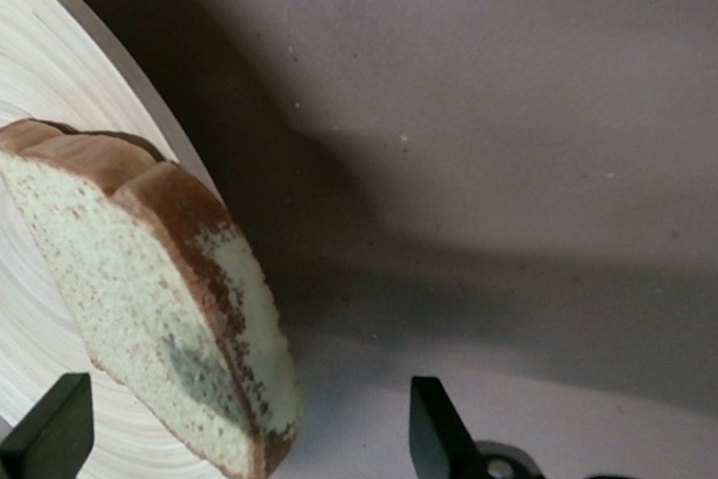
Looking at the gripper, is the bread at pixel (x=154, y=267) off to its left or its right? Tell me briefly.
I'm going with left.

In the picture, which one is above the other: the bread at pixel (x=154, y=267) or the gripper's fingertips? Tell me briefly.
The bread at pixel (x=154, y=267) appears above the gripper's fingertips in the picture.

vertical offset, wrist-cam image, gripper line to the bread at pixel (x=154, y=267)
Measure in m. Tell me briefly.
Target offset 0.04 metres up.

